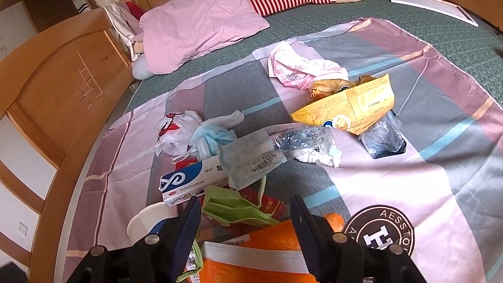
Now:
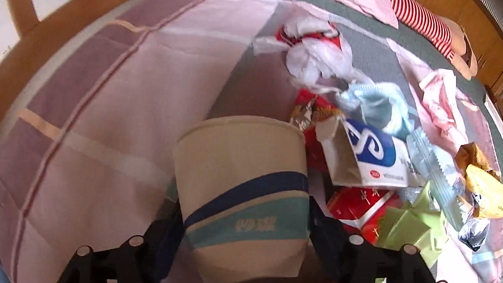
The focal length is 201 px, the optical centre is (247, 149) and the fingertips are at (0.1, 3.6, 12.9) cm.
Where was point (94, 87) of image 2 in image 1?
[98, 220]
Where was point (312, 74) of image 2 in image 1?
[183, 149]
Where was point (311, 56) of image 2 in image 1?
[169, 143]
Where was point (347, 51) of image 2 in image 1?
[188, 120]
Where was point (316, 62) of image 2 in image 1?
[175, 143]
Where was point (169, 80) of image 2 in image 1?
[127, 198]
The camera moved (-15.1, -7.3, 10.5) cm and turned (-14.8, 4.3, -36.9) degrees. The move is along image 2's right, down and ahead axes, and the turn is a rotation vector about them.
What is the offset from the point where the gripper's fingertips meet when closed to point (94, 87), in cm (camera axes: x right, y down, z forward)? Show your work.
In image 1: (98, 220)
Lens distortion: large, but it mostly cancels out here
With the camera's turn undone = (98, 220) rotated by (14.8, -4.3, 36.9) degrees = (76, 58)
Disparity in y = 58 - 87 = -29 px
Pixels from centre = 58 - 149 = -91 px
Depth = (focal length * move down - pixels from centre * move ahead) / disparity = (201 * (-7.3) - (-91) * 10.5) / (-29) = (-1467.3 - (-955.5)) / (-29) = -511.8 / (-29) = 17.6 cm
Right of the camera ~ -18.0 cm
Down from the camera ~ -7.2 cm
From the fingertips = (right, down, depth) - fingertips = (-18.0, -7.2, 17.6) - (0.1, 3.6, 12.9) = (-18.1, -10.8, 4.7) cm
If I closed now, would that point be between the fingertips? no
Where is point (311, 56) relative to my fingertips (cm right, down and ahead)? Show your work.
In image 1: (169, 143)
Lens distortion: too large to triangulate
Estimated depth ~ 17.0 cm
Right of the camera ~ 6.0 cm
Down from the camera ~ -8.8 cm
From the fingertips = (right, down, depth) - fingertips = (6.0, -8.8, 17.0) - (0.1, 3.6, 12.9) = (5.9, -12.4, 4.1) cm
If I closed now, would that point be between the fingertips? no
